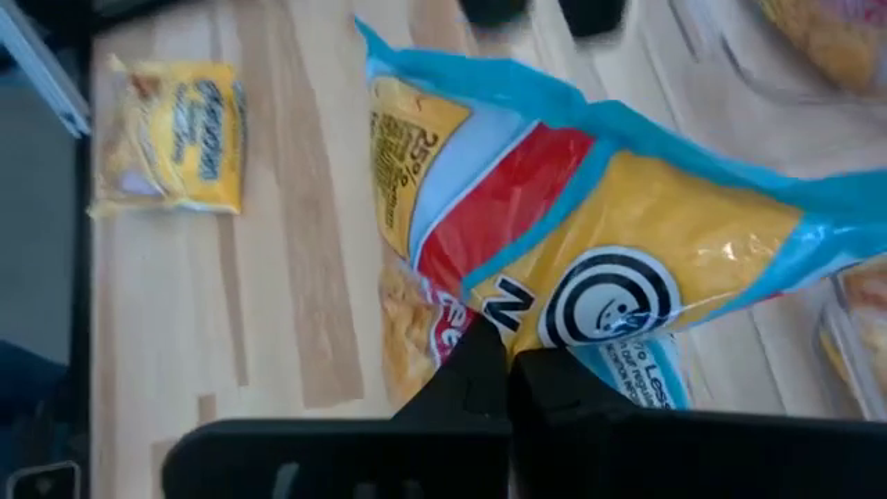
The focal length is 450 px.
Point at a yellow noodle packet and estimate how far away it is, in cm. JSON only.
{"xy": [171, 164], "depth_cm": 34.7}
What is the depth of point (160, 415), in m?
0.34
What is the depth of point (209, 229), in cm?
36.9
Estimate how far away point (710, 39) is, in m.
0.32
